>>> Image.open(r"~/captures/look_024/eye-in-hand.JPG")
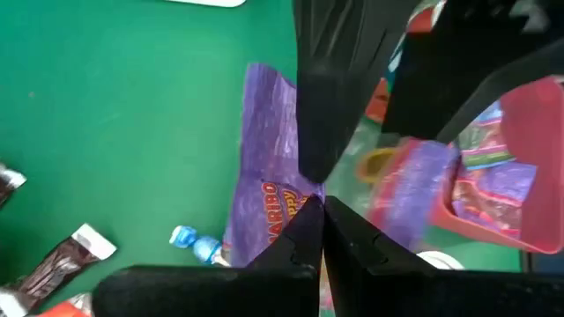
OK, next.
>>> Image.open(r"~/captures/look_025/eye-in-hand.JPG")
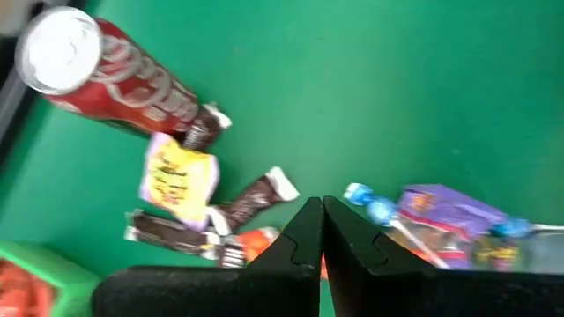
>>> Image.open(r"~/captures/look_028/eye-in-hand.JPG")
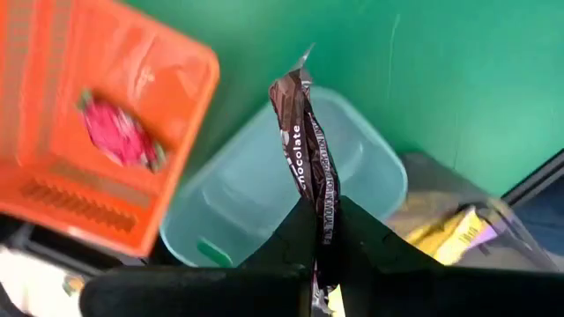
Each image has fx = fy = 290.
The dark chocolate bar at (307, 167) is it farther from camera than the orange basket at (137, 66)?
No

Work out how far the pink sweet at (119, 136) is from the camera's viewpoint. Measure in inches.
8.0

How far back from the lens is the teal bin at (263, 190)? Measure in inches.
9.7

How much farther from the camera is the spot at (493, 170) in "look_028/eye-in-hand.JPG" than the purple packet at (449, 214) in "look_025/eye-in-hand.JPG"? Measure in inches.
1.4

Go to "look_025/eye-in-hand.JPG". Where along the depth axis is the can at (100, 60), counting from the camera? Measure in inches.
6.5

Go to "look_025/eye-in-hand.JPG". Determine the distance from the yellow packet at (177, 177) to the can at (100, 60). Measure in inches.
4.1

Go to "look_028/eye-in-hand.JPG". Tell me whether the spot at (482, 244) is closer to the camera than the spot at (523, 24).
No

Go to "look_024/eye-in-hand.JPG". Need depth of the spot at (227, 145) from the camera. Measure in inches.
10.9

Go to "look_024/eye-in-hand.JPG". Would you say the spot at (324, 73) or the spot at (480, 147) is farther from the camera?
spot at (480, 147)

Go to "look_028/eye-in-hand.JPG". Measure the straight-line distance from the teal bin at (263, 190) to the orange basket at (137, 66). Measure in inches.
5.3

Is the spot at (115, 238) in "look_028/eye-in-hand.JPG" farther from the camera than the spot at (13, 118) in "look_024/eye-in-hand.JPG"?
No

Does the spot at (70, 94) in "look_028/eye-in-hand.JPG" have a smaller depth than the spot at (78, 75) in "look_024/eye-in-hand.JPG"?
Yes

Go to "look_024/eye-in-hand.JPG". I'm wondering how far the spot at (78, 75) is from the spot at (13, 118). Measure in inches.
2.5

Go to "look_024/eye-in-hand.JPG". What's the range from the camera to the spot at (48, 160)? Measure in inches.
9.5

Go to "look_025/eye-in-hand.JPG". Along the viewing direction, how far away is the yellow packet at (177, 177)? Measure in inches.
9.3

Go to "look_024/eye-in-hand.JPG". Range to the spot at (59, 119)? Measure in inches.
9.9

